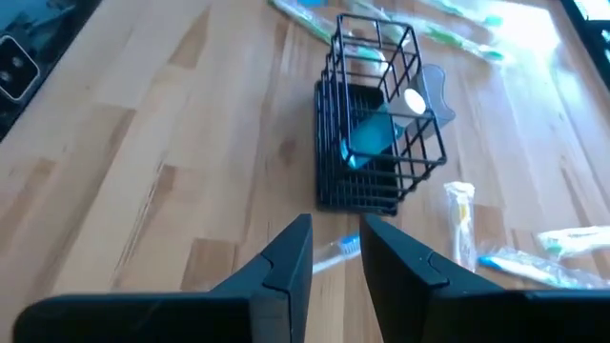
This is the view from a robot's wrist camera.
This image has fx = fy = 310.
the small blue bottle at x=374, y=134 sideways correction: right by 45 mm
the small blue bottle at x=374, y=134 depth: 274 mm
